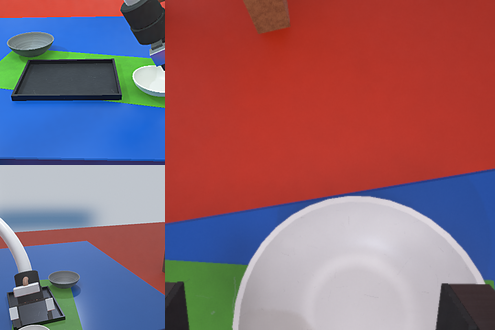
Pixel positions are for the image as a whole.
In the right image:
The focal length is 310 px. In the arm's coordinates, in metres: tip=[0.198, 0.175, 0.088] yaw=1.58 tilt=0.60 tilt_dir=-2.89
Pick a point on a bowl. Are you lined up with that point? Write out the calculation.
Bowl: pixel (351, 269)
Going straight down, the gripper lands at: (335, 293)
Error right in the image: about 0.009 m
Error up in the image: about 0.013 m
Image right, in the arm's axes = (cos(yaw), sin(yaw)) = (cos(1.58), sin(1.58)) = (-0.009, 1.000)
Image up, in the arm's axes = (-sin(yaw), cos(yaw)) = (-1.000, -0.009)
Move = error right * image right + error up * image up = 0.009 * (-0.009, 1.000) + 0.013 * (-1.000, -0.009) = (-0.013, 0.009) m
Target = tip + move = (0.198, 0.175) + (-0.013, 0.009) = (0.185, 0.184) m
Length of the move = sqrt((-0.013)^2 + 0.009^2) = 0.016 m
Lined up (within 0.02 m)? 0.016 < 0.02, so yes
